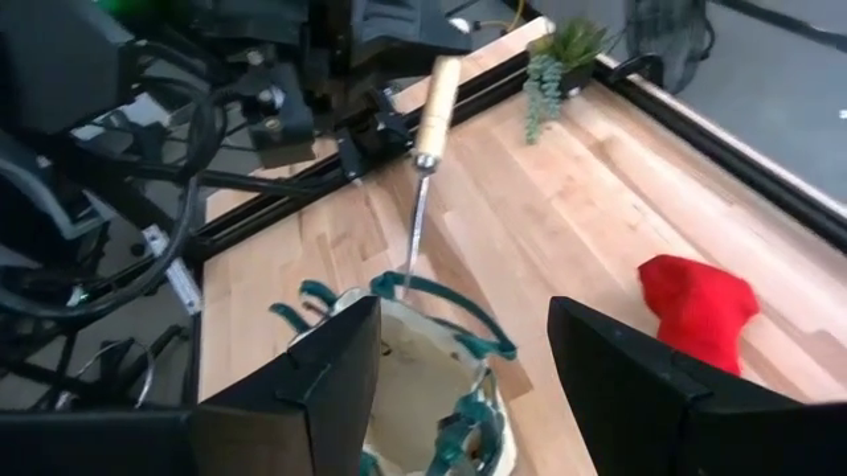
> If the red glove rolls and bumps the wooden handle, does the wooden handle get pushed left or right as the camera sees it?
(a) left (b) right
(a)
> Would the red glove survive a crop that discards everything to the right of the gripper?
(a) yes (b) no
(b)
